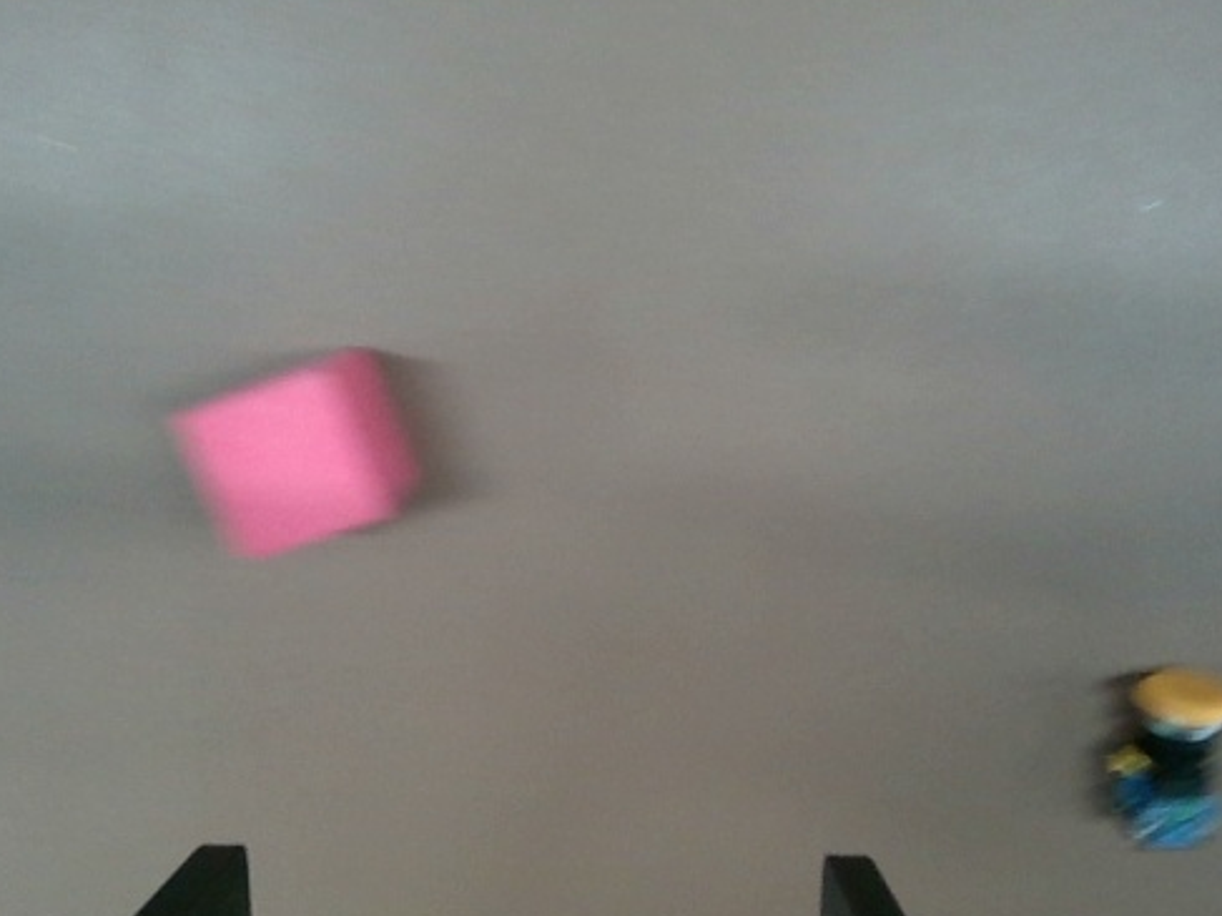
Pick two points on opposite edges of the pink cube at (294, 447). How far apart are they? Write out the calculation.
Physical span ≈ 6.0 cm
Edge pixels: (270, 380), (327, 536)
Span in the image = √((327 - 270)² + (536 - 380)²) = 166 px
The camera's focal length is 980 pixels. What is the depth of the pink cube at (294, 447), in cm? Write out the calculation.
Depth = focal length · physical span / span in the image = 980 · 6.0 / 166 = 35.4 cm
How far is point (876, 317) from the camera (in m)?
0.398
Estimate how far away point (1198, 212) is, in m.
0.385
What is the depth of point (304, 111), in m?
0.373
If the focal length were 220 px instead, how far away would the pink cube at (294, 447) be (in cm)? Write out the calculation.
Depth = focal length · physical span / span in the image = 220 · 6.0 / 166 = 8.0 cm
